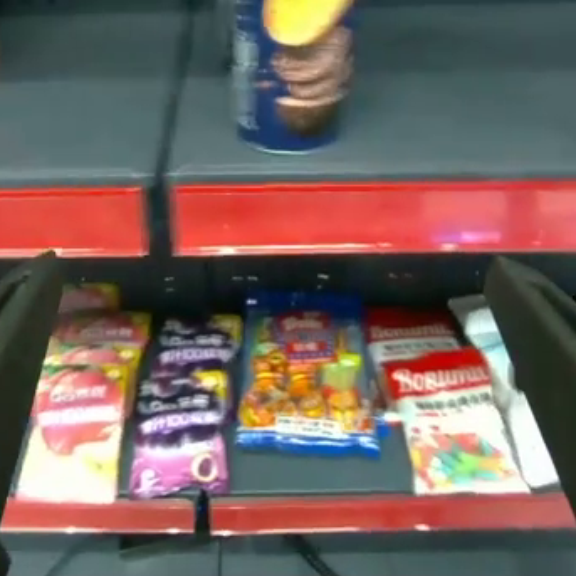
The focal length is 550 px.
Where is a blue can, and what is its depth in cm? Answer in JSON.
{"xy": [291, 19], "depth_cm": 27.7}
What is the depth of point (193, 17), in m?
0.504
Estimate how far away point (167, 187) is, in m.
0.310
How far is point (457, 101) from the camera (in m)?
0.372
